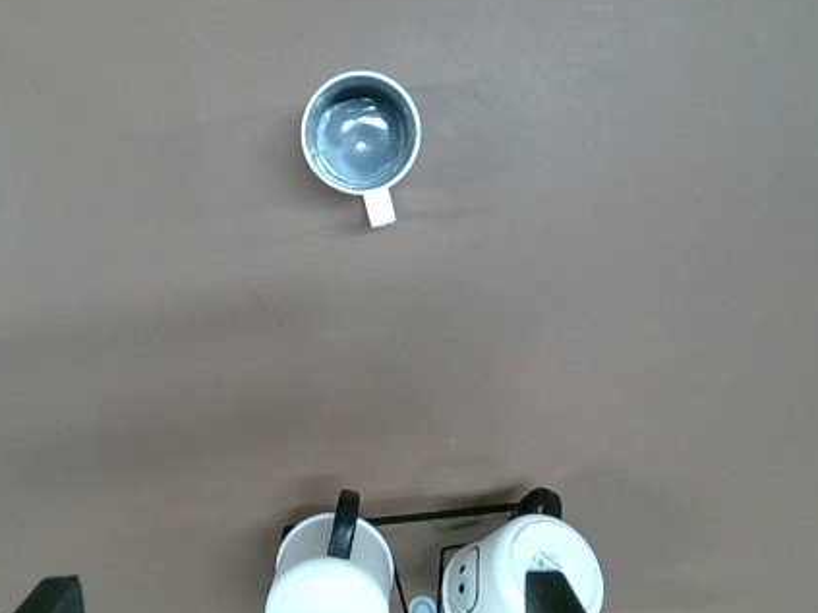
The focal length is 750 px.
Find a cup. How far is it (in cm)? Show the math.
Location: (360, 118)
Opposite edges: (328, 185), (409, 97)
Apparent size = √((409 - 328)² + (185 - 97)²) = 120 px
Physical size ≈ 8.7 cm
Distance = focal length · physical size / apparent size = 750 · 8.7 / 120 = 54.4 cm
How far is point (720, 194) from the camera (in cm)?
59.5
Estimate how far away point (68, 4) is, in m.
0.58
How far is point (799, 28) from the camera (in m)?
0.57
